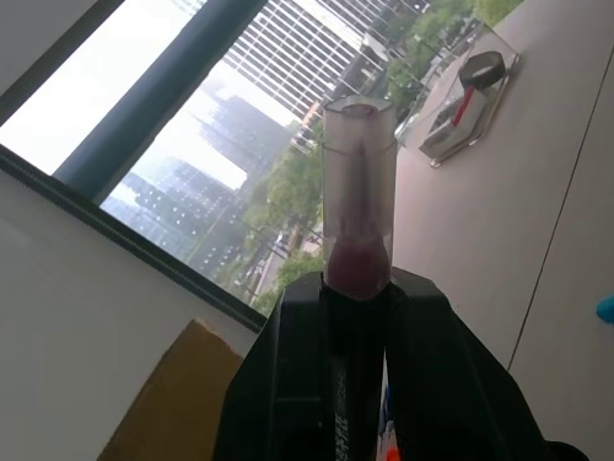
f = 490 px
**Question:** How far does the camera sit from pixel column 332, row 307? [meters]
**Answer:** 0.081 m

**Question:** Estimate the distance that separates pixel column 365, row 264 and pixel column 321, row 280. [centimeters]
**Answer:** 0.9 cm

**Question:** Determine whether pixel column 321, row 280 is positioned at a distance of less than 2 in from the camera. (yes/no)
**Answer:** No

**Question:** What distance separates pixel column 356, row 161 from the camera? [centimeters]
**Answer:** 7.6 cm

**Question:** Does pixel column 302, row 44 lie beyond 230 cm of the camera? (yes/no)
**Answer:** No

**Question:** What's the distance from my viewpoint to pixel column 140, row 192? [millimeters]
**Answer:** 919 mm

